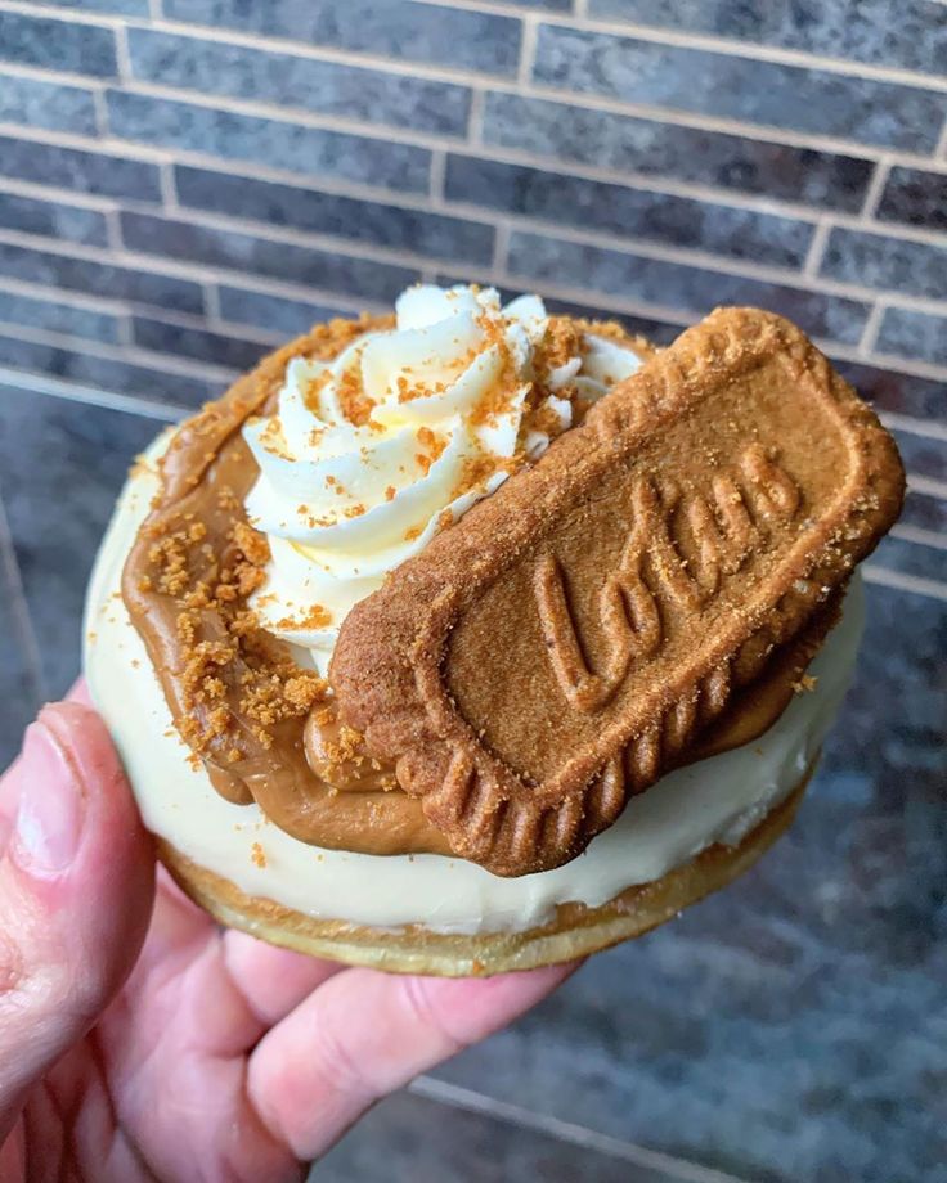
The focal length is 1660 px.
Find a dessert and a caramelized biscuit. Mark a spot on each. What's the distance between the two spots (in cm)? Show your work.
Dessert: pixel (485, 628), depth ≈ 16.1 cm
Caramelized biscuit: pixel (619, 590), depth ≈ 16.3 cm
Gap across the image ≈ 1.4 cm
Depth gap = 16.3 − 16.1 = 0.2 cm
Straight-line distance = √(gap across the image² + depth gap²) = √(1.4² + 0.2²) = 1.4 cm
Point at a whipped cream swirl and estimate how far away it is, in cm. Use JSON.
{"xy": [402, 444], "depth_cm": 17.4}
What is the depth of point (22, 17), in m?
0.241
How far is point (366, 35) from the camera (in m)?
0.226
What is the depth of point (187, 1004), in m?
0.248
